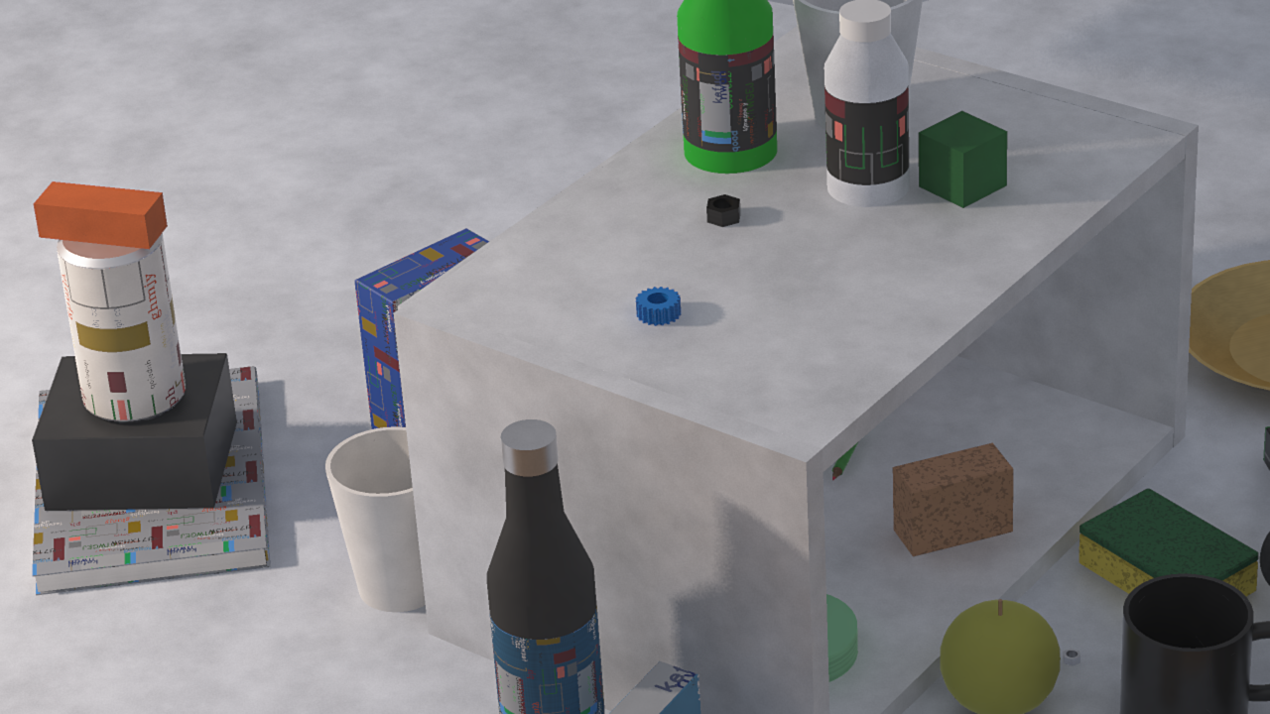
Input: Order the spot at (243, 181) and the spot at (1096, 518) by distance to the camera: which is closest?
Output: the spot at (1096, 518)
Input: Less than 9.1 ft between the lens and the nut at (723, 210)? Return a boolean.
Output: true
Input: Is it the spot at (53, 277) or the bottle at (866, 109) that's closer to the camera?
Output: the bottle at (866, 109)
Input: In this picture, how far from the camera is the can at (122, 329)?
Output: 6.8 ft
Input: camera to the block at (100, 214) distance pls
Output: 6.7 ft
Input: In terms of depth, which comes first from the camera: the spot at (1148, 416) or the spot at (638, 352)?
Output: the spot at (638, 352)
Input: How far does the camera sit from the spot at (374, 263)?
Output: 7.9 ft
